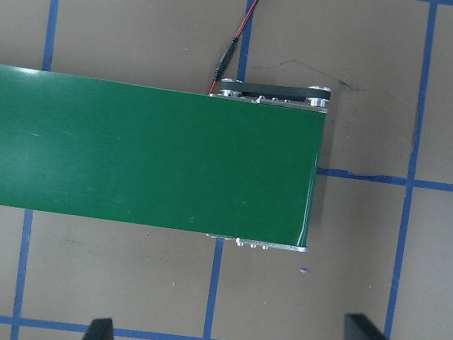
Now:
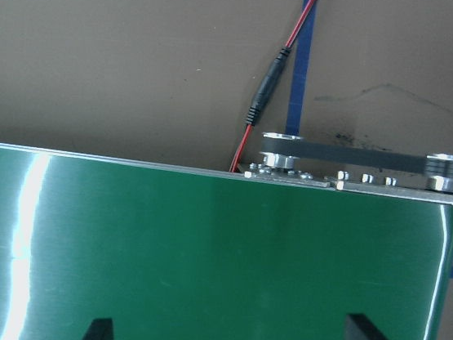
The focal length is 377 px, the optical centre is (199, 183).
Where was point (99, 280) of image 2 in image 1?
[131, 150]
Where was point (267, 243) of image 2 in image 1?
[221, 130]
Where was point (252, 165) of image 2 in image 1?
[215, 95]
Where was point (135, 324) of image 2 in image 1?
[150, 176]
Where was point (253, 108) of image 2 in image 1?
[217, 70]
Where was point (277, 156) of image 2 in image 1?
[229, 91]
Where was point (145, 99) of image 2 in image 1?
[154, 65]
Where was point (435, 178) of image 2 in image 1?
[311, 99]
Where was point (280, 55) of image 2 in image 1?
[232, 41]
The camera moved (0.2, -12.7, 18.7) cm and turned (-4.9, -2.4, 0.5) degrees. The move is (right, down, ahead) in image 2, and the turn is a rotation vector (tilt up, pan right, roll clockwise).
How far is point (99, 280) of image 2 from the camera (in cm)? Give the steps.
Same point in image 1: (131, 150)
Lens distortion: small
Corrected for the turn = (131, 150) rotated by (4.9, 2.4, -0.5) degrees = (146, 118)
Shift in y = 118 - 280 = -162 px
Pixels from centre = 118 - 183 = -65 px
Depth = (focal length × move down - pixels from centre × move ahead) / shift = (377 × (-12.7) - (-65) × 18.7) / (-162) = (-4787.9 - (-1215.5)) / (-162) = -3572.4 / (-162) = 22.1 cm
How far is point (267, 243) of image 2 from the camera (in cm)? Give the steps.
Same point in image 1: (221, 130)
Lens distortion: small
Corrected for the turn = (221, 130) rotated by (4.9, 2.4, -0.5) degrees = (237, 96)
Shift in y = 96 - 243 = -147 px
Pixels from centre = 96 - 183 = -87 px
Depth = (focal length × move down - pixels from centre × move ahead) / shift = (377 × (-12.7) - (-87) × 18.7) / (-147) = (-4787.9 - (-1626.9)) / (-147) = -3161 / (-147) = 21.5 cm
